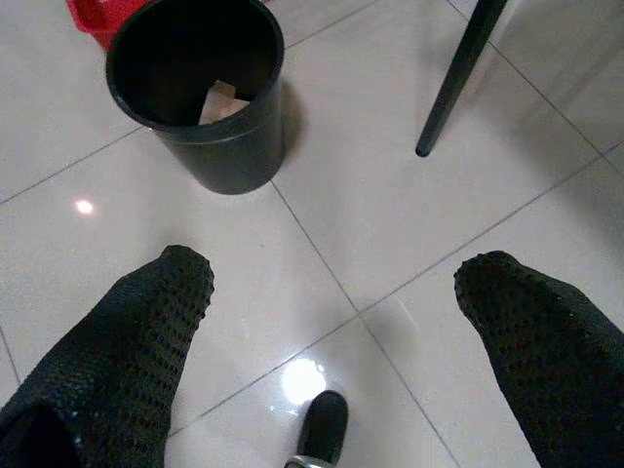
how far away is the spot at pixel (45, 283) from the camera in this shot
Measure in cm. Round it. I'd estimate 69 cm.
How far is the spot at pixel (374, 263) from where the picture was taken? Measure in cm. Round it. I'd estimate 68 cm.
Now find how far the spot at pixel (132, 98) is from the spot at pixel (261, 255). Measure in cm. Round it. 32 cm
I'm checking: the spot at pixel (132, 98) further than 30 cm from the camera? yes
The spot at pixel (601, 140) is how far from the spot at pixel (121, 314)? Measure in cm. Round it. About 90 cm.
